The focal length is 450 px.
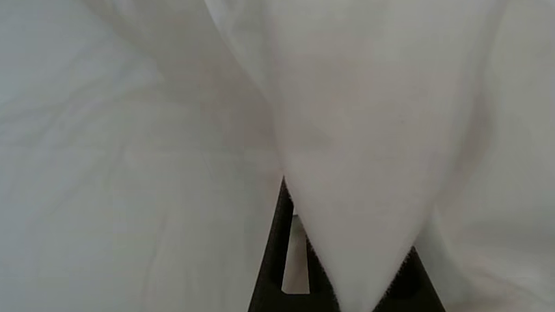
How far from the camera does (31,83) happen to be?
1.043ft

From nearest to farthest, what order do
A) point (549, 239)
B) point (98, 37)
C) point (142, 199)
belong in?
point (549, 239) < point (142, 199) < point (98, 37)

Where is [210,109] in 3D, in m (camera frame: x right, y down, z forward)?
(-0.042, -0.029, 0.285)

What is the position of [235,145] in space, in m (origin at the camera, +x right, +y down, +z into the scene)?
(-0.025, -0.006, 0.268)

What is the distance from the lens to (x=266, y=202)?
0.248 m

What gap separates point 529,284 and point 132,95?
0.835ft

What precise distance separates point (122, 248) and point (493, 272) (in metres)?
0.193

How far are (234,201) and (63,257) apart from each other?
0.101 m

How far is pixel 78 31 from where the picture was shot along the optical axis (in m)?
0.340

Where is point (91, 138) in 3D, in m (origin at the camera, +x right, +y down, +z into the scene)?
(-0.116, -0.010, 0.283)

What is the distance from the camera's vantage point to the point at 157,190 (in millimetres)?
258

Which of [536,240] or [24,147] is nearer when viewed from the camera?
[536,240]

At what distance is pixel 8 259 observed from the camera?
254 mm

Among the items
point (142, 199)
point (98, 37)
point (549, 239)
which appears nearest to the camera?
point (549, 239)

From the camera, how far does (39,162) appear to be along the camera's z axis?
27.9 cm

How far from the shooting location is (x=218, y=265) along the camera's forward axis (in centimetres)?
23.7

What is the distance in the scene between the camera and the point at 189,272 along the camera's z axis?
23.8 centimetres

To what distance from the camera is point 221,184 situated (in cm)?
25.6

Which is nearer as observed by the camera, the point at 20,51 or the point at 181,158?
the point at 181,158

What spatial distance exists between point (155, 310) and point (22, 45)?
23.2 cm

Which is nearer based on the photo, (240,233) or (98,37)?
(240,233)

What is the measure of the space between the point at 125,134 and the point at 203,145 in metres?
0.052

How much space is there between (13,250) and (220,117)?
14.2cm
